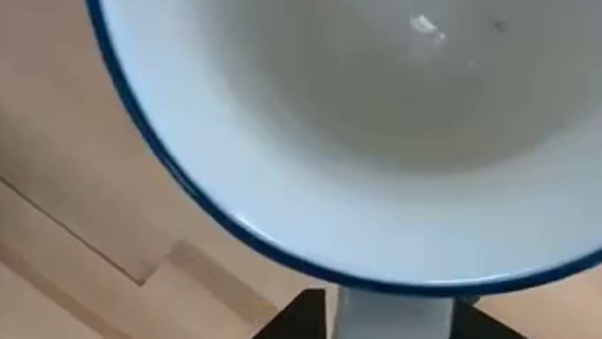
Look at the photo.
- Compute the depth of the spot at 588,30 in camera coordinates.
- Around 4.3 inches
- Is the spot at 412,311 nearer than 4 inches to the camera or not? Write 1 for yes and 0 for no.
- 1
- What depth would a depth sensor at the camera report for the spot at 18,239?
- Around 13.8 inches
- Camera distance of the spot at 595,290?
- Around 12.7 inches
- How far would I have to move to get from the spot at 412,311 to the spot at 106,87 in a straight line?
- Around 11.0 inches
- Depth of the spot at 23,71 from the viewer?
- Around 13.1 inches
